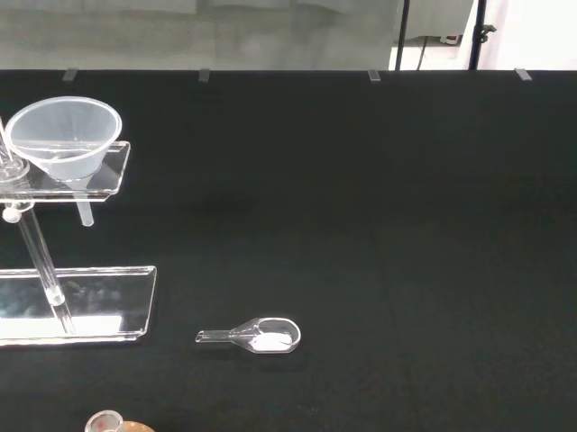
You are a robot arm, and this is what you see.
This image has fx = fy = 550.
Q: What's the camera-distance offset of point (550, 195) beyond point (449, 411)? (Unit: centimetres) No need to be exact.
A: 25 centimetres
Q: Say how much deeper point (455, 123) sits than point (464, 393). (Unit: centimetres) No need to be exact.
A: 37 centimetres
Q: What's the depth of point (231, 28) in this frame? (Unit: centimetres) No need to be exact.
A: 130 centimetres
